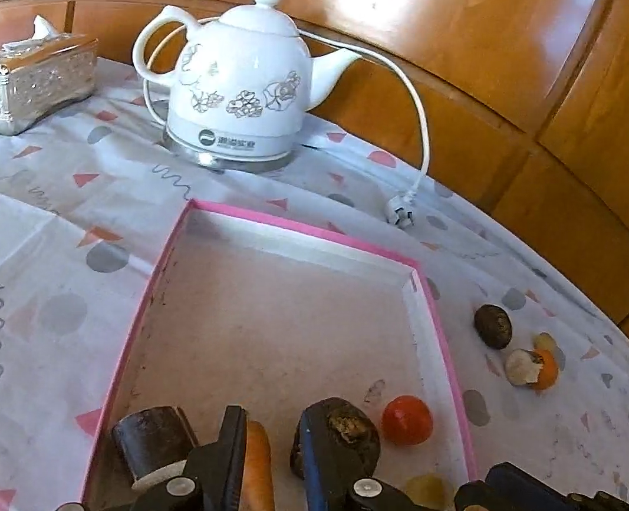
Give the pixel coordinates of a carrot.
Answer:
(260, 477)

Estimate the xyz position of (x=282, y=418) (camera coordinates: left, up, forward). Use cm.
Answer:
(1.6, -8.4, 17.5)

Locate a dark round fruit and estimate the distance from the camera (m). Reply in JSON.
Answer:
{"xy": [353, 429], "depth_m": 0.154}

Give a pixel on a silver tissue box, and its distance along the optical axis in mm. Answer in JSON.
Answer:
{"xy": [29, 82], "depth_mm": 290}

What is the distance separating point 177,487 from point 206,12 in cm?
56.7

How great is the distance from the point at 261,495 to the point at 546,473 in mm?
252

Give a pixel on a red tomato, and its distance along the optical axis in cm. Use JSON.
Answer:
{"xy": [407, 421], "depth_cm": 17.7}

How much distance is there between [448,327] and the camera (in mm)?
290

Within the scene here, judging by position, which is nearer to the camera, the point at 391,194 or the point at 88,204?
the point at 88,204

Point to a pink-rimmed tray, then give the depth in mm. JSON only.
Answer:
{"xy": [292, 229], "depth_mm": 266}

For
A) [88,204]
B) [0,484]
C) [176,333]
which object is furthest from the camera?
[88,204]

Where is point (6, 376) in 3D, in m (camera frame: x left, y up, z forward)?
(0.159, -0.056, 0.129)

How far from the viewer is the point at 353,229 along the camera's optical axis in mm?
332

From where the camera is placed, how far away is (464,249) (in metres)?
0.421

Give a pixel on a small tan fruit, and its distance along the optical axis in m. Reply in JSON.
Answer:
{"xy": [428, 488], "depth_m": 0.152}

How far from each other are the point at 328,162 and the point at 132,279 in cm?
30.1

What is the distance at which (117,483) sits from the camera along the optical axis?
0.377 feet

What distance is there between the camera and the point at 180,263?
0.755ft

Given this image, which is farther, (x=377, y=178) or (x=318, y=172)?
(x=377, y=178)

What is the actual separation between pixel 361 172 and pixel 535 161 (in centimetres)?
25.6

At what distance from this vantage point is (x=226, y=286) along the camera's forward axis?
230mm

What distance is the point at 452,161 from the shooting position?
470 millimetres

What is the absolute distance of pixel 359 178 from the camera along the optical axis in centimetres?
44.2
